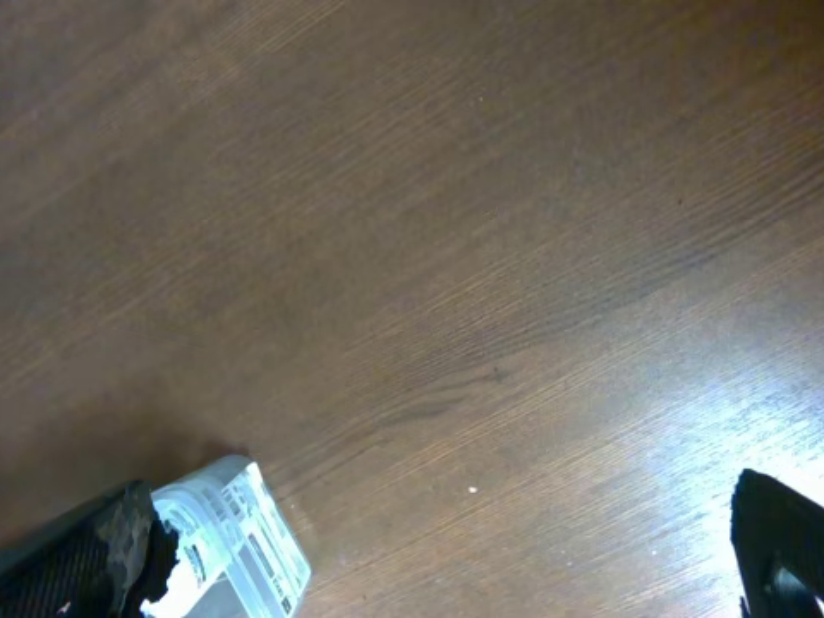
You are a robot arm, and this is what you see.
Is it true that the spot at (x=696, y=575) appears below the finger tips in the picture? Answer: yes
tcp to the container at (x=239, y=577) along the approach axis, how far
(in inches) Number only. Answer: 5.8
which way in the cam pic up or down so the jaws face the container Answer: down
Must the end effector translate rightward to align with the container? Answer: no
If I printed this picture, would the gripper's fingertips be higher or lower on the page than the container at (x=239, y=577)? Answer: higher
